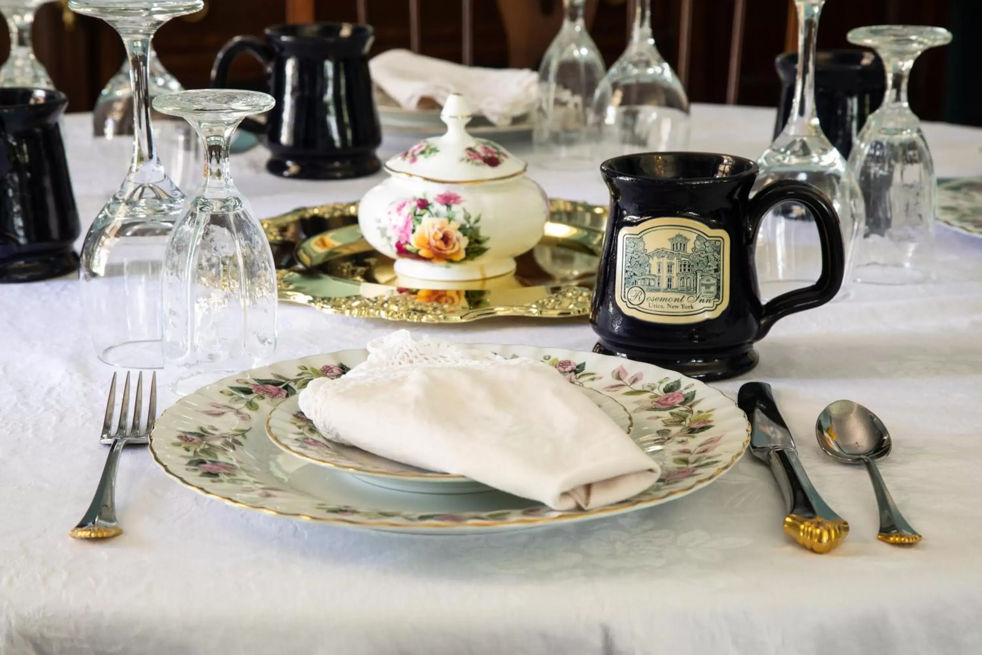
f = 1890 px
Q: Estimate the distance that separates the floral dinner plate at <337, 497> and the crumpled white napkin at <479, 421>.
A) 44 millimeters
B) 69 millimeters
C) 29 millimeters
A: B)
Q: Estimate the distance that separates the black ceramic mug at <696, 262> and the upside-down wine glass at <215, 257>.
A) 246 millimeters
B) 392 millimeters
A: A)
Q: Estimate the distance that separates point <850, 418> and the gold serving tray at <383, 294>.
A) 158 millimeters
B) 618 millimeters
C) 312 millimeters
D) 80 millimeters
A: C)
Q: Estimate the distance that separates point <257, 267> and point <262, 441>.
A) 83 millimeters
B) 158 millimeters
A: B)
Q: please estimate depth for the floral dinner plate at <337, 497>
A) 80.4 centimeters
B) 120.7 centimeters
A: A)
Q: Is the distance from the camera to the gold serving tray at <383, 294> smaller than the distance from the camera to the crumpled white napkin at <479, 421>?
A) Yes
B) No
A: B)
